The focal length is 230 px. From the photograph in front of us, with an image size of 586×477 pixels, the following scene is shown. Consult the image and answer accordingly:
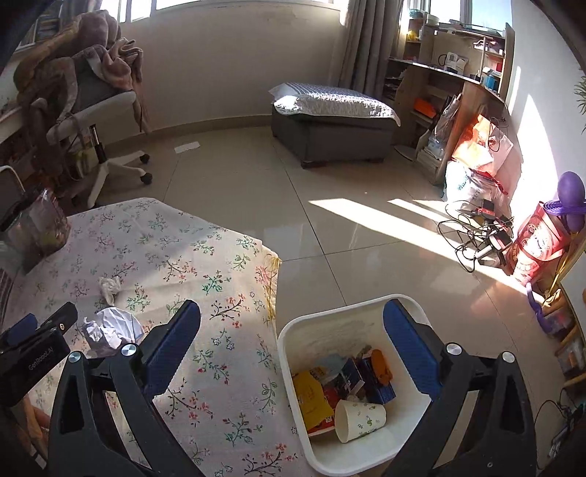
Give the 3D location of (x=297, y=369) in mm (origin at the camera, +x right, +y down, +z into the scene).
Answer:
(8, 251, 389)

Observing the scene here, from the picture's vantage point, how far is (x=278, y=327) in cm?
53.1

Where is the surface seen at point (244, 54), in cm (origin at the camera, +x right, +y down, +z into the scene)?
(-34.5, -130.2, 116.5)

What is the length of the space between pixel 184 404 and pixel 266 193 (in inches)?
32.89

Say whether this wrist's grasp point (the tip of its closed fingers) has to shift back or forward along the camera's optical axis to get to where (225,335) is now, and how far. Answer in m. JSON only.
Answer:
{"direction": "forward", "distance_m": 0.113}

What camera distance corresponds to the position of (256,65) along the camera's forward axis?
4.100ft

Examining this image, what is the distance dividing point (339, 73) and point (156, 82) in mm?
1326

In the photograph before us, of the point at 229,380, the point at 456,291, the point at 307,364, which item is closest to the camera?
the point at 229,380

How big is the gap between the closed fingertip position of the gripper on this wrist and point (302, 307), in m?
0.467

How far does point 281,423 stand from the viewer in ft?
0.595

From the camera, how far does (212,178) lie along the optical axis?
1002mm

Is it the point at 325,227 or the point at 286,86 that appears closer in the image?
the point at 325,227

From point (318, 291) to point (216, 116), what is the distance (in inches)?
59.95

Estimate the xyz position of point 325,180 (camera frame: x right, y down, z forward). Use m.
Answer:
(0.151, -0.280, 1.033)

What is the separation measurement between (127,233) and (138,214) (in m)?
0.058

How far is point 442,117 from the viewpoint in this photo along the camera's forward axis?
90.3 cm

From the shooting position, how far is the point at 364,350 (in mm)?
405

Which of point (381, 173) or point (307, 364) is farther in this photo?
point (381, 173)

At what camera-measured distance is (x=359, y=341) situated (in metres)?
0.394

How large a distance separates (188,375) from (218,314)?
0.089 metres

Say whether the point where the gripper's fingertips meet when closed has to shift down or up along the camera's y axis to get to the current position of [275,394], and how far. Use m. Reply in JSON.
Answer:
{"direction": "down", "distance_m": 0.136}

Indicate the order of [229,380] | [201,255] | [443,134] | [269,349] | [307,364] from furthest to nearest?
[443,134] → [307,364] → [201,255] → [269,349] → [229,380]

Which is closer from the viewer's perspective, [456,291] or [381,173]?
[456,291]

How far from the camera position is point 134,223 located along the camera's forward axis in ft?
1.262

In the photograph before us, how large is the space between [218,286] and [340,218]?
638 mm

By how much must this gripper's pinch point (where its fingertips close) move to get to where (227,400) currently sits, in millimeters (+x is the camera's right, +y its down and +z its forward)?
(-71, 135, 62)

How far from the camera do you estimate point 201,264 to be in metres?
0.321
